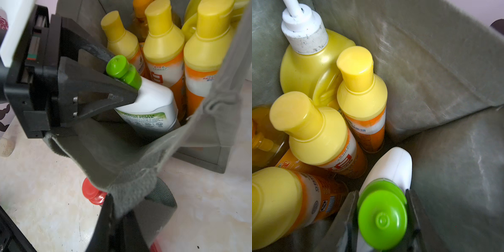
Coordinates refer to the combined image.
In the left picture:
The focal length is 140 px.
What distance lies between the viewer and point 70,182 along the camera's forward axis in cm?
38.9

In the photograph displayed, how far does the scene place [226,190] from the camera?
26.9 centimetres

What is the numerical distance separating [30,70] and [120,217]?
103 millimetres

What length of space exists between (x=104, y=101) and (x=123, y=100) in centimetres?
2.1

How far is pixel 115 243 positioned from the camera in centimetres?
6.5

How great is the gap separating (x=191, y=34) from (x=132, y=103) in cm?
12.6

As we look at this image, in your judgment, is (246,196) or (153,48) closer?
(153,48)

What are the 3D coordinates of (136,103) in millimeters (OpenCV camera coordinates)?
(11, -25, 166)

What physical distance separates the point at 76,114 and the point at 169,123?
0.393 feet

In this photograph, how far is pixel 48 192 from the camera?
40.2 cm

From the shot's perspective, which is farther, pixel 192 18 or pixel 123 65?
pixel 192 18

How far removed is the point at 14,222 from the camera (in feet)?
1.316

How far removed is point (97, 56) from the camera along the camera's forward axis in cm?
14.8

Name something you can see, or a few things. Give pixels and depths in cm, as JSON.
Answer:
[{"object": "white green-capped bottle", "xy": [150, 102], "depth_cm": 16.4}]

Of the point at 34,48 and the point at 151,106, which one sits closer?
the point at 34,48

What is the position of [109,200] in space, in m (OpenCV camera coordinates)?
(-0.010, 0.041, 0.084)

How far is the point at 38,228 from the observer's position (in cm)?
36.9

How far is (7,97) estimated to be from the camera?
0.278 ft
